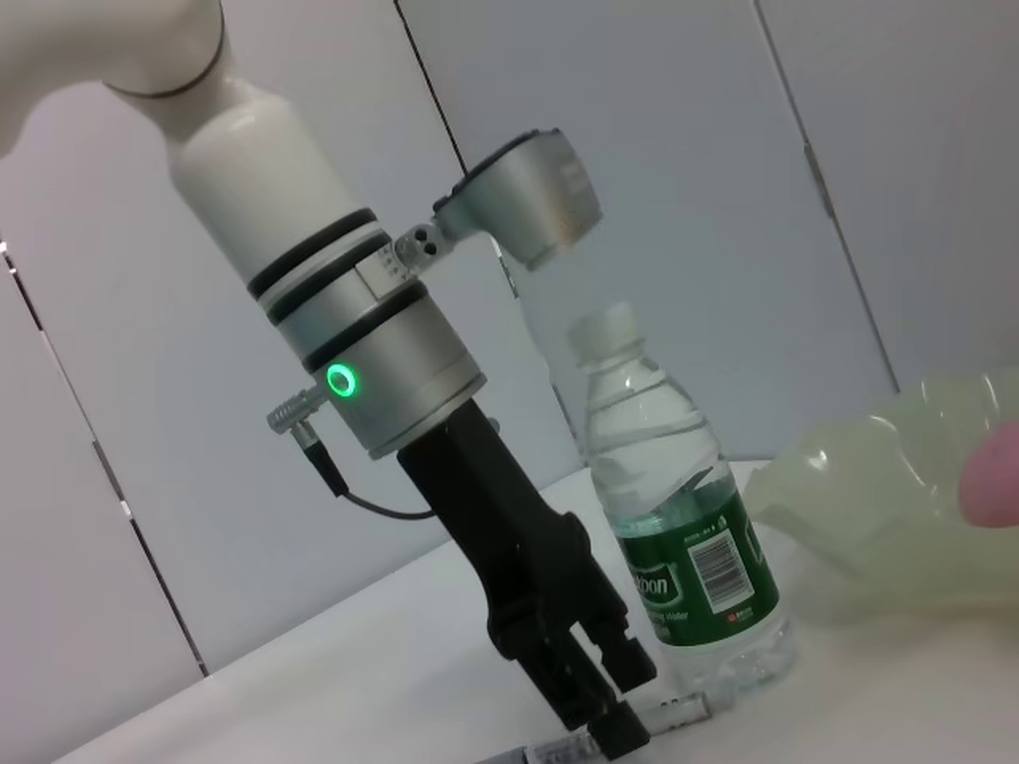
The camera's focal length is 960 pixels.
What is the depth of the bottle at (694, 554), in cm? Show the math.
Real size: about 17.5 cm
Opposite edges: (593, 314), (750, 688)
Apparent size = sqrt((750 - 593)^2 + (688 - 314)^2) = 406 px
Depth = focal length * real size / apparent size = 960 * 17.5 / 406 = 41.4 cm
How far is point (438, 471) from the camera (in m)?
0.368
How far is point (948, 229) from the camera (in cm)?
54.1
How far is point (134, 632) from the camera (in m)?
0.780
